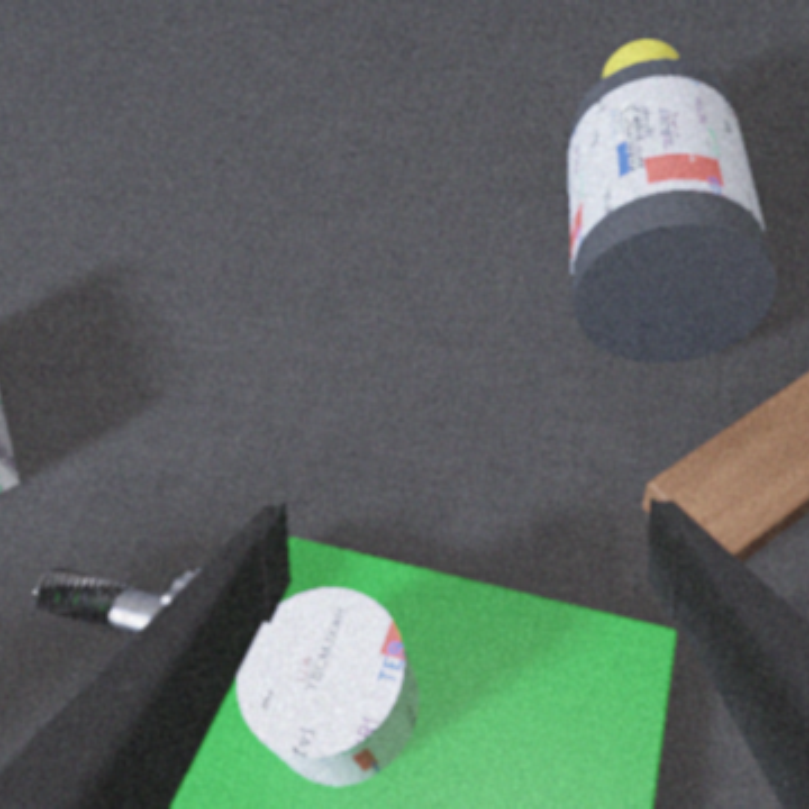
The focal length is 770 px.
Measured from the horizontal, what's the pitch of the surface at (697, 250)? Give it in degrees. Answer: 90°.
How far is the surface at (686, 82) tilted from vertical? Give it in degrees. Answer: 74°.
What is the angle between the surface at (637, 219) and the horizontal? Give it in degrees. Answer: 25°.
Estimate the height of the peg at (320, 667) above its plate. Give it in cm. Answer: 2.7 cm.
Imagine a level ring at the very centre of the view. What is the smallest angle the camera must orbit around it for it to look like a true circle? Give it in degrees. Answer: 38°.
